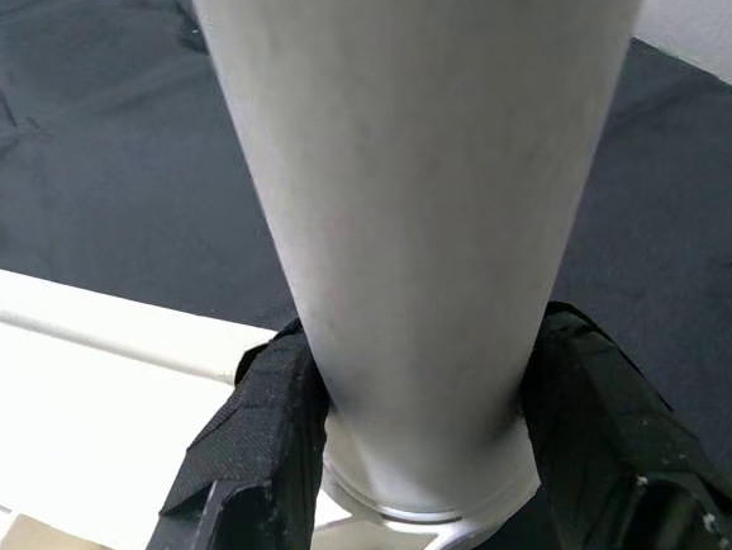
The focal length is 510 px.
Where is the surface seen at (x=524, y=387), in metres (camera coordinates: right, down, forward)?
(0.027, 0.019, 0.087)

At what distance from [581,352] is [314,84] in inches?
2.11

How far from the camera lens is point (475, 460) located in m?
0.089

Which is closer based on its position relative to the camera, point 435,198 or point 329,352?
point 435,198

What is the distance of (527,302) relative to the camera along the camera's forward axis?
0.211 feet

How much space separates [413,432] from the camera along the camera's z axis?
7.9 centimetres

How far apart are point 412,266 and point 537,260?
0.016 meters

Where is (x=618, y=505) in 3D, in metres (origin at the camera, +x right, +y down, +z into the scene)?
(0.031, 0.028, 0.061)

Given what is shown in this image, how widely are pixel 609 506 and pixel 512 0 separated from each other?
0.058 meters

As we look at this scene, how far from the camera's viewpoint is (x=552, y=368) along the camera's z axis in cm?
7.7

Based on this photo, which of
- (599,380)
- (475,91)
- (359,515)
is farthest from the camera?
(359,515)

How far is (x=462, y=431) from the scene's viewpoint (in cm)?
8.1

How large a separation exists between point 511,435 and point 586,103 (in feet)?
0.203

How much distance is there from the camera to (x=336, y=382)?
0.250 feet

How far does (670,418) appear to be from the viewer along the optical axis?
0.064m

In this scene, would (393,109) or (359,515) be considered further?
(359,515)

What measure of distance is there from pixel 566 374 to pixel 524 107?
1.66 inches

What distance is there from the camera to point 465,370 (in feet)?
0.225

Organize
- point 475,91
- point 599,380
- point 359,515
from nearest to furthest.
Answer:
point 475,91, point 599,380, point 359,515

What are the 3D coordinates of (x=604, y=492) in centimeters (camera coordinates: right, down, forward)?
(3.0, 2.7, 6.3)

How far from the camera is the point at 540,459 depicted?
0.266ft

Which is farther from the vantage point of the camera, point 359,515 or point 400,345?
point 359,515
